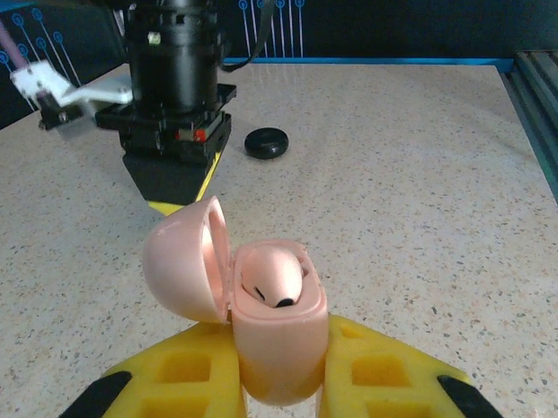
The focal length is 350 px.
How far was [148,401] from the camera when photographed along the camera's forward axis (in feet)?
0.183

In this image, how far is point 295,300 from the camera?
6.8 cm

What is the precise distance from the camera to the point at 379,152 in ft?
1.225

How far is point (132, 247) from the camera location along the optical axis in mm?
296

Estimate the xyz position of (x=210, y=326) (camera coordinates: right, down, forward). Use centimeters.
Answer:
(-1.5, 2.6, 7.7)

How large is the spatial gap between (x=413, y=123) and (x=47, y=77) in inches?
14.45

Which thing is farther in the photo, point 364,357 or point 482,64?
point 482,64

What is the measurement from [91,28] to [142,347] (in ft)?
2.210

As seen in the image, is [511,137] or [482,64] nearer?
[511,137]

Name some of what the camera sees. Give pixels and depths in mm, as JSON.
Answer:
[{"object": "disc", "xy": [265, 143], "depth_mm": 375}, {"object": "pale pink charging case", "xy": [277, 330], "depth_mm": 64}]

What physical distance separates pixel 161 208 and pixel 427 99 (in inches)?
15.04

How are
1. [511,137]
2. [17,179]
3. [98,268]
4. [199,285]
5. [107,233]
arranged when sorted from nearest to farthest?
[199,285] → [98,268] → [107,233] → [511,137] → [17,179]

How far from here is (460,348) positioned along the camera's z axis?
0.666ft

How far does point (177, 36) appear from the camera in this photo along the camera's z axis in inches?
7.89

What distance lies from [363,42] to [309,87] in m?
0.182

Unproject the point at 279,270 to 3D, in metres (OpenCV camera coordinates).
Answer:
(0.000, 0.012, 0.069)

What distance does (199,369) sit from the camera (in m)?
0.069

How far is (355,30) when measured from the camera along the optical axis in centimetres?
62.4
